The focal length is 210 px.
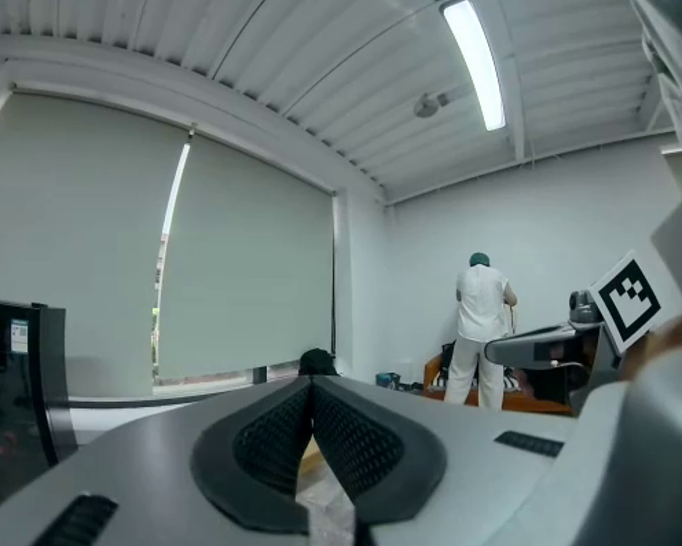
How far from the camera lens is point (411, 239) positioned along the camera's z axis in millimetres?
2889

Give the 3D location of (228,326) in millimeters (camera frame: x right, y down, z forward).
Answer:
(-803, 394, 1332)

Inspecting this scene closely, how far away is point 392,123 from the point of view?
184.9 centimetres

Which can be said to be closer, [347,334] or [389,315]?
[347,334]

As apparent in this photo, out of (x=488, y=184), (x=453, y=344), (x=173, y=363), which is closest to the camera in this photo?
(x=173, y=363)

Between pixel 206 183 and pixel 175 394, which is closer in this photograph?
pixel 175 394

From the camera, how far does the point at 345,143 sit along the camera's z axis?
6.956 ft

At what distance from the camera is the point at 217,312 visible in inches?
50.52

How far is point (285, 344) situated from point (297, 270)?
0.700m

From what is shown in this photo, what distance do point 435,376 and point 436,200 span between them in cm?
221.2

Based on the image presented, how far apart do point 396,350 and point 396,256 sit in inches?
51.99

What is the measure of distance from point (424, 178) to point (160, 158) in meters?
3.014

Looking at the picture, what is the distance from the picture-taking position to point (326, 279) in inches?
88.69

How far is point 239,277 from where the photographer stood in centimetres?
145.5

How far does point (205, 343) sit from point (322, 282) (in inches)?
51.00

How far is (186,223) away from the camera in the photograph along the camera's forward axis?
1.166 metres

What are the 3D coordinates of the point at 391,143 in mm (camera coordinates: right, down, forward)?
(601, -1457, 2141)

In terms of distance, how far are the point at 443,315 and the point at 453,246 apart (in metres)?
0.869

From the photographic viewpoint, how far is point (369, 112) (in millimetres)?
1708

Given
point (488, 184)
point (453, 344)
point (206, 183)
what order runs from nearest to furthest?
point (206, 183), point (453, 344), point (488, 184)

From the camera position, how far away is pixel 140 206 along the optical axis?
0.924 meters

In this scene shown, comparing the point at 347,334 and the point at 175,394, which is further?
the point at 347,334

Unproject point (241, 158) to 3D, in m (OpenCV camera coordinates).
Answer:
(-0.853, -1.027, 1.562)
